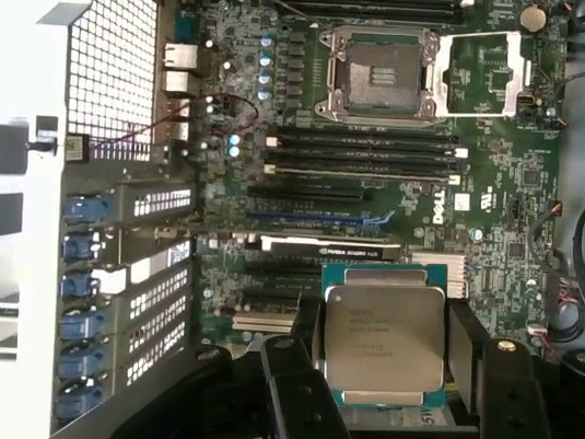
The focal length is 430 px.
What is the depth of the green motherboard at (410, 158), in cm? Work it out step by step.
True size: about 28.5 cm
Edges: (198, 152), (558, 163)
Apparent size = sqrt((558 - 198)^2 + (163 - 152)^2) = 360 px
Depth = focal length * true size / apparent size = 430 * 28.5 / 360 = 34.0 cm
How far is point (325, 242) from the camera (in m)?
0.272
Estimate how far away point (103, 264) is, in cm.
23.4
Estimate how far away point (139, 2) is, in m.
0.278
